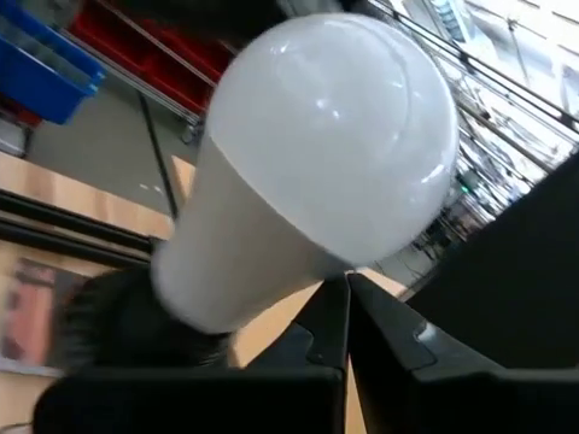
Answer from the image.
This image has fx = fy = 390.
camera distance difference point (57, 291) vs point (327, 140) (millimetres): 402
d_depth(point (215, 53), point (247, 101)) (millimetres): 3209
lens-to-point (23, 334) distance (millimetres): 430
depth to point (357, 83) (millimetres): 97
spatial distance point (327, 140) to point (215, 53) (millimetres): 3542
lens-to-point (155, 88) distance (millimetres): 3211
